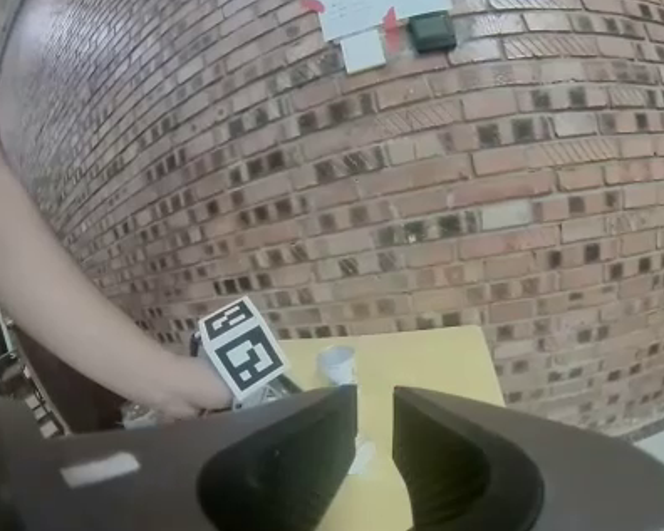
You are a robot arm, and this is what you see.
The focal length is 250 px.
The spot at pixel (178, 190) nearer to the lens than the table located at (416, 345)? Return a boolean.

false

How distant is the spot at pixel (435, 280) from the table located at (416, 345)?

~16.2 centimetres

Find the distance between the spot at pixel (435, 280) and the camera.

~56.7 centimetres

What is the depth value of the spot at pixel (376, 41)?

~43.7 centimetres

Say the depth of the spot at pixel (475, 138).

~44.1 centimetres

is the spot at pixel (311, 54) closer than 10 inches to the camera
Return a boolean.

false

